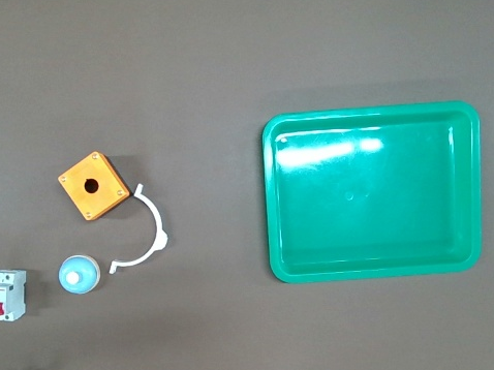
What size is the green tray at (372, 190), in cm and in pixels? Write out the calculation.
Actual size: about 33.5 cm
Edge pixels: (266, 199), (480, 185)
Apparent size = sqrt((480 - 266)^2 + (199 - 185)^2) = 214 px
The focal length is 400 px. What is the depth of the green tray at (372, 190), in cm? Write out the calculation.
Distance = focal length * actual size / apparent size = 400 * 33.5 / 214 = 62.6 cm
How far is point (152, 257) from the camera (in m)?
0.66
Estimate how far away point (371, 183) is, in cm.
64.3
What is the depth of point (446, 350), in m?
0.67
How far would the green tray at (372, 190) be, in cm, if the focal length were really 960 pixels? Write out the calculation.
Distance = focal length * actual size / apparent size = 960 * 33.5 / 214 = 150.3 cm
